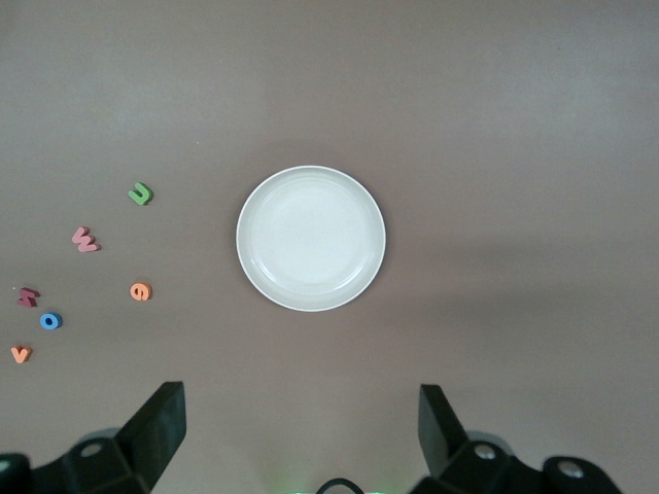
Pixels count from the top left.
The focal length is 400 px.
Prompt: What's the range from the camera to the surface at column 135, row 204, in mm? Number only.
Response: 541

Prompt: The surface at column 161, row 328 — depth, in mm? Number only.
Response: 582

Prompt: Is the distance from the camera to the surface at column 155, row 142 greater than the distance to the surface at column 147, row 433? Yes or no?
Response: yes

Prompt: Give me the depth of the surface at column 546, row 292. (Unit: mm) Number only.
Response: 572

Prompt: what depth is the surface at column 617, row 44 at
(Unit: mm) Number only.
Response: 503

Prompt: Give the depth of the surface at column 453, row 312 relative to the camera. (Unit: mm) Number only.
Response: 577

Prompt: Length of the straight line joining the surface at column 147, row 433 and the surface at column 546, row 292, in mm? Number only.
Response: 581

